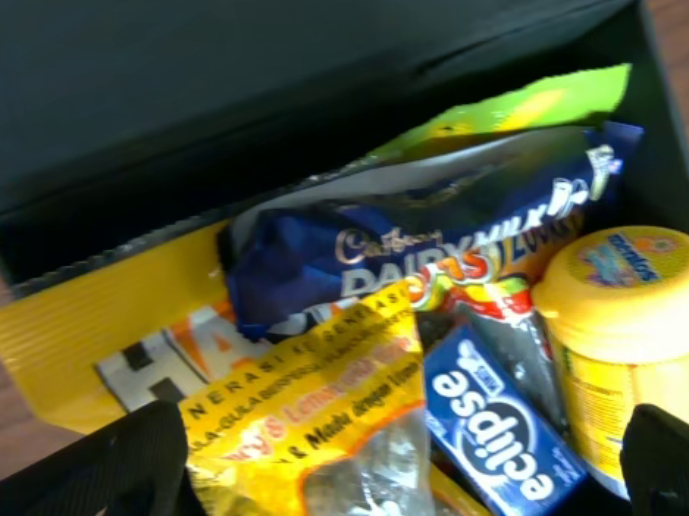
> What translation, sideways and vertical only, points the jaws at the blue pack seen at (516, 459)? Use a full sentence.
The end effector points straight at the blue pack seen at (516, 459) after shifting 4.3 centimeters right and 6.8 centimeters down.
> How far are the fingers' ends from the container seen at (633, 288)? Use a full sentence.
The container seen at (633, 288) sits 8.8 centimeters from the gripper's fingertips.
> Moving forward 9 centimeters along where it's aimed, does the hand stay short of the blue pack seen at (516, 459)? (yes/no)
No
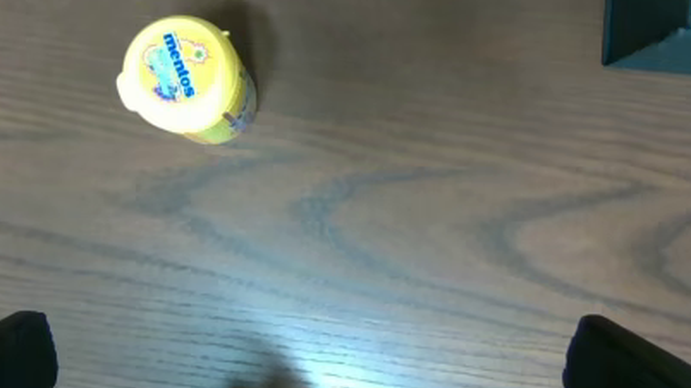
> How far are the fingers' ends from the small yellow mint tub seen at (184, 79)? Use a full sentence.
The small yellow mint tub sits 18.8 centimeters from the gripper's fingertips.
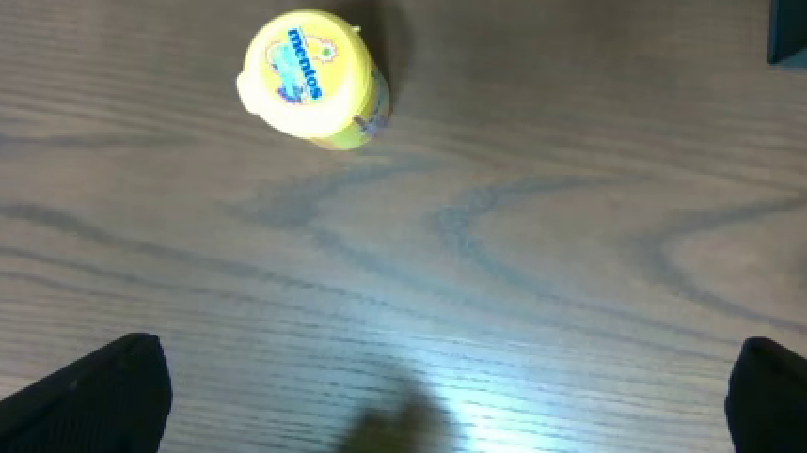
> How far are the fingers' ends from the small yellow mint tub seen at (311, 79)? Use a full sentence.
The small yellow mint tub sits 18.8 centimeters from the gripper's fingertips.
